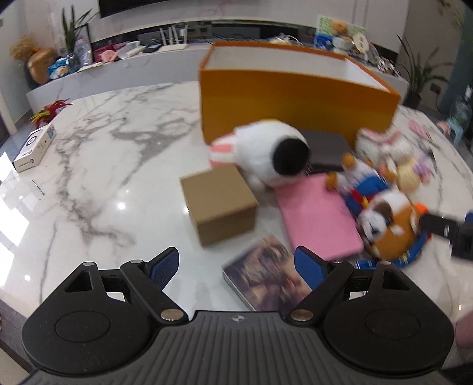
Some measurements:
Does dragging the brown-and-blue plush leftward take it away from the middle of the image?
Answer:
no
Shove the picture book toward the brown-and-blue plush: does it go right or left in this picture?
Answer:
right
